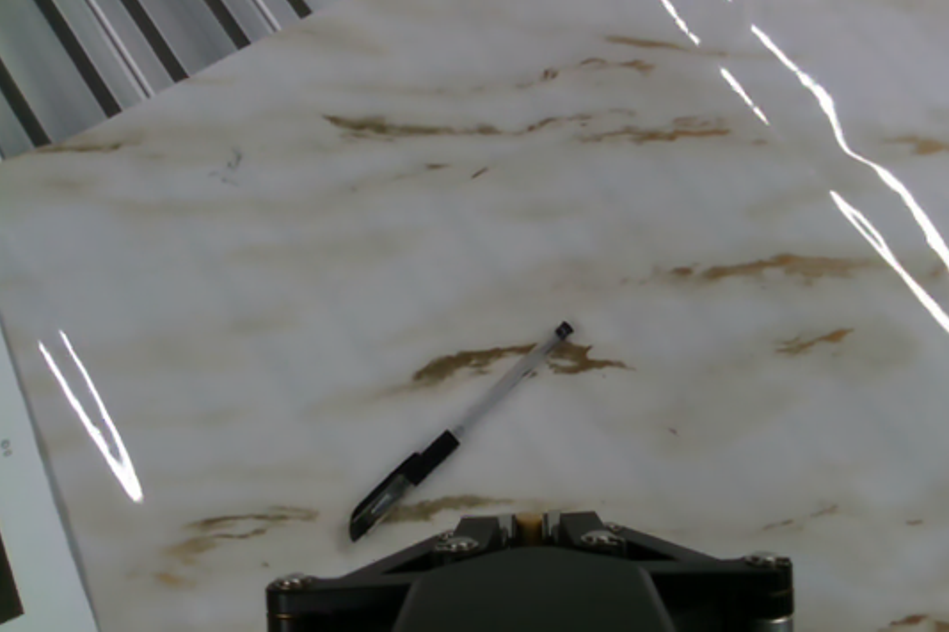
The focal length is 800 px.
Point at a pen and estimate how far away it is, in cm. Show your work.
Pixel: (422, 462)
Opposite edges: (351, 528), (569, 325)
Span in the image = sqrt((569 - 351)**2 + (528 - 325)**2) = 298 px
Actual span ~ 14.7 cm
Distance from the camera = focal length * actual span / span in the image = 800 * 14.7 / 298 = 39.5 cm
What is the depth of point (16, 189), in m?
0.418
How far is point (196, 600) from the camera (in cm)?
36.4
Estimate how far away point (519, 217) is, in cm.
44.1
